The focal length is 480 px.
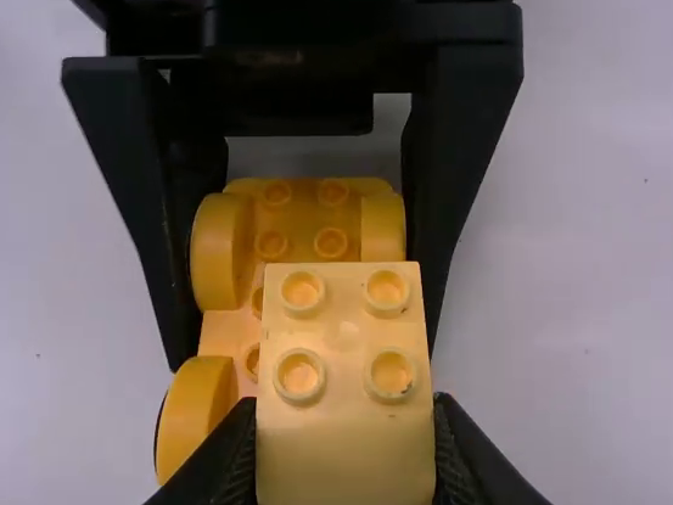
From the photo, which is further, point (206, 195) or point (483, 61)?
point (206, 195)

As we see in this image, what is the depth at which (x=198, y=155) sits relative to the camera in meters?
0.12

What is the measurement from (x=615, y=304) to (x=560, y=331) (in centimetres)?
1.9

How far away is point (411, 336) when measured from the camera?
0.09 m

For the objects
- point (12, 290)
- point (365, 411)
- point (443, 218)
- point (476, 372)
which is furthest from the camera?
point (12, 290)

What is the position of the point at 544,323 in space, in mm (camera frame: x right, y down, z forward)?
(61, 21, 139)

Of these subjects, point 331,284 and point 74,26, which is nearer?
point 331,284

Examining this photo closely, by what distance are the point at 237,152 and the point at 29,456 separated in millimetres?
114

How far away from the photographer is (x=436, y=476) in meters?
0.09

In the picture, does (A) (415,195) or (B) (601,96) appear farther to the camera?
(B) (601,96)

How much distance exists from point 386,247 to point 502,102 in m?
0.04

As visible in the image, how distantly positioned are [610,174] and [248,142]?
0.13 metres

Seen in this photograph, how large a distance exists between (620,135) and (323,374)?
0.14 metres

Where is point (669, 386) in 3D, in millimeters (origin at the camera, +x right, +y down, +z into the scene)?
(91, 37, 129)

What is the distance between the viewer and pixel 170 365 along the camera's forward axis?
0.12 metres

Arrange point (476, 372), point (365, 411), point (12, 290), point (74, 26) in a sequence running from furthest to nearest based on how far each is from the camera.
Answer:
point (74, 26)
point (12, 290)
point (476, 372)
point (365, 411)

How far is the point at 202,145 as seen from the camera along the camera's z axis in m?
0.12

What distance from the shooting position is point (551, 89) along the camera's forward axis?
6.96 inches

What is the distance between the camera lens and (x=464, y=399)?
13.2 cm

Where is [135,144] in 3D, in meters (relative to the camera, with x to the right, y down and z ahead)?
(-0.043, -0.023, 0.103)

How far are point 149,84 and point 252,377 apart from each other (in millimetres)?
67

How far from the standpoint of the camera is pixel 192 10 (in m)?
0.10

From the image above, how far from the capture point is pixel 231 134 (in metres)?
0.14
